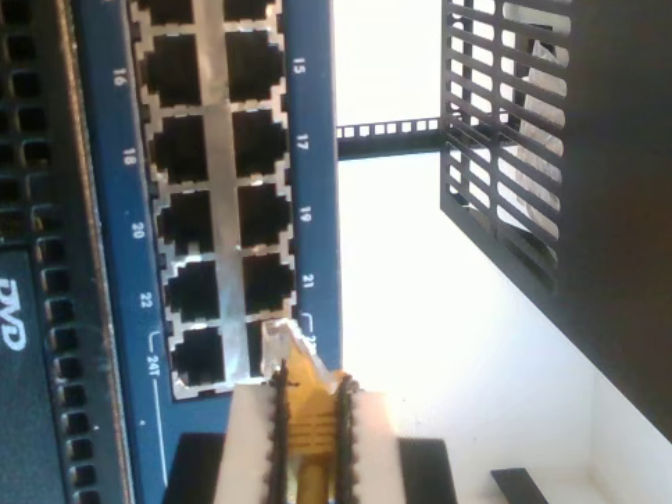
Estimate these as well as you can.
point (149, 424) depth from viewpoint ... 6.6 in.
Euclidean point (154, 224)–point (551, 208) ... 12.3 in.
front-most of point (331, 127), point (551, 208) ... Point (331, 127).
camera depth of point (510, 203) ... 19.3 in.
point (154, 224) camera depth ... 6.0 in.
